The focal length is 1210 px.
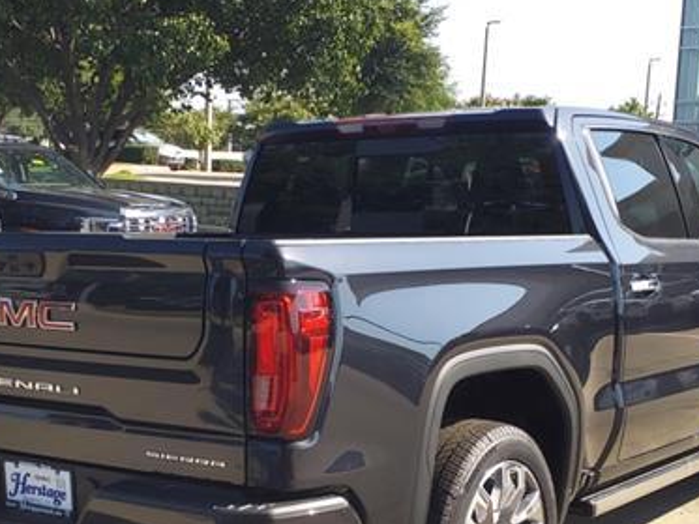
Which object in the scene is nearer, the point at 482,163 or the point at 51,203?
the point at 482,163

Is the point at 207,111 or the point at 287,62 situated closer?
the point at 287,62

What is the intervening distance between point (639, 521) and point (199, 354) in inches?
131

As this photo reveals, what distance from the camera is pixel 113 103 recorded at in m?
23.3

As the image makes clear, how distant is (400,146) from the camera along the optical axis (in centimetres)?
509

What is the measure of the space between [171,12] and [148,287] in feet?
58.0

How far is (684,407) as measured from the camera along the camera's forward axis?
5180mm

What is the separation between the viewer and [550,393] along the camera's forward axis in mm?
4326

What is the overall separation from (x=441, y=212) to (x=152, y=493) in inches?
80.9

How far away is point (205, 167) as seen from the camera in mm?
55491

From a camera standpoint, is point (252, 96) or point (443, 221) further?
point (252, 96)

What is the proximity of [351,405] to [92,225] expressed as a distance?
33.3 feet

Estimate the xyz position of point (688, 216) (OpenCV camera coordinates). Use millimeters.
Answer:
(1534, -206, 5508)

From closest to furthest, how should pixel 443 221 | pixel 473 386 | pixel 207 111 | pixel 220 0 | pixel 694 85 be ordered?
pixel 473 386 < pixel 443 221 < pixel 220 0 < pixel 694 85 < pixel 207 111

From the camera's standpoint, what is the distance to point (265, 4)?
20.6m

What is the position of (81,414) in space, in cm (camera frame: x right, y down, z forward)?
(-81, 46, 363)

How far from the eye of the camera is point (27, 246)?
372cm

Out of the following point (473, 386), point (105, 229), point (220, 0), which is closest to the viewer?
point (473, 386)

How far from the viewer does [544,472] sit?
420cm

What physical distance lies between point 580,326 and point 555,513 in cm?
68

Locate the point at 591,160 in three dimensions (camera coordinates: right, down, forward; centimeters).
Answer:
(96, -41, 485)

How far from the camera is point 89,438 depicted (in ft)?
11.8

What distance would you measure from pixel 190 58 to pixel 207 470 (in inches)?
667
